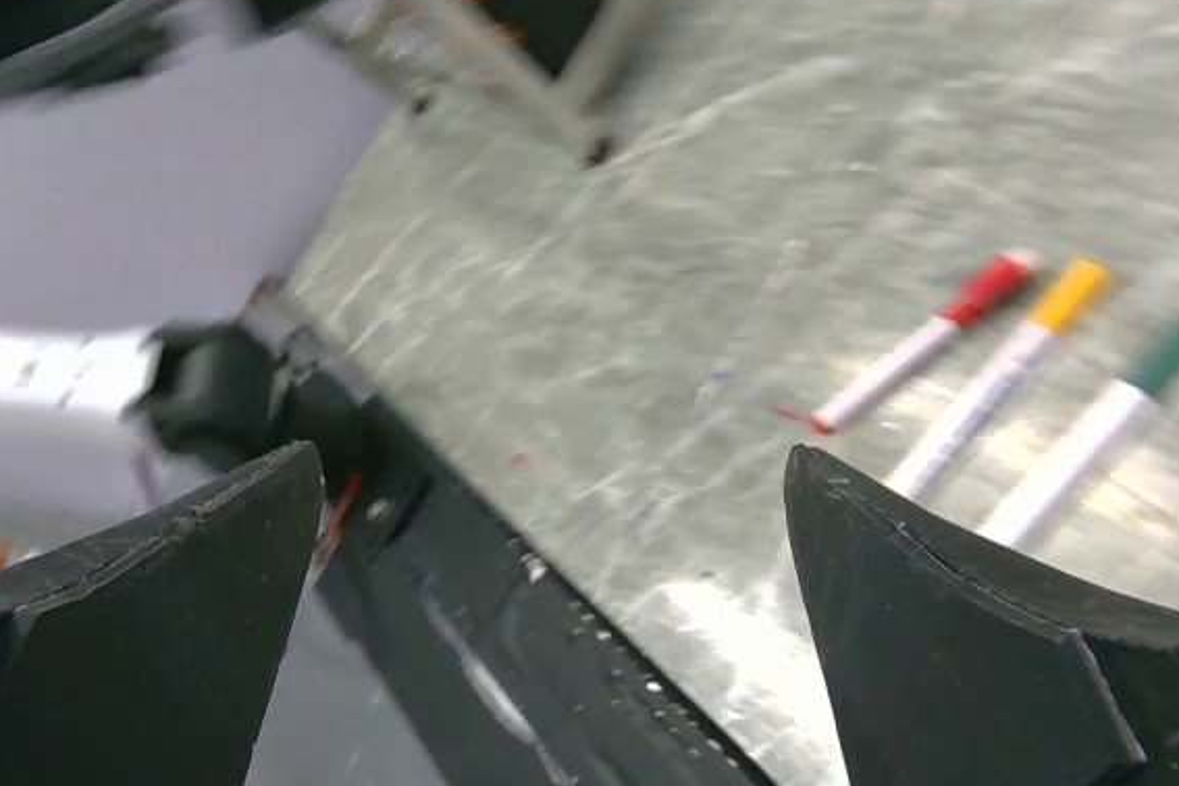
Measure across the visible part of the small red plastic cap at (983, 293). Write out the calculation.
Physical size ~ 4.3 cm
Edge pixels: (951, 319), (1033, 254)
Size in the image = sqrt((1033 - 951)**2 + (319 - 254)**2) = 105 px
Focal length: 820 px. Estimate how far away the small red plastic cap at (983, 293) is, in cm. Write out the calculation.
Depth = focal length * physical size / size in the image = 820 * 4.3 / 105 = 33.6 cm
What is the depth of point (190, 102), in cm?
70.7
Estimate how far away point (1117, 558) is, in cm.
27.5
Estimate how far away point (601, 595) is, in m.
0.41
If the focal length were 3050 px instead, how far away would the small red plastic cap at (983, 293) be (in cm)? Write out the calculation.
Depth = focal length * physical size / size in the image = 3050 * 4.3 / 105 = 124.9 cm
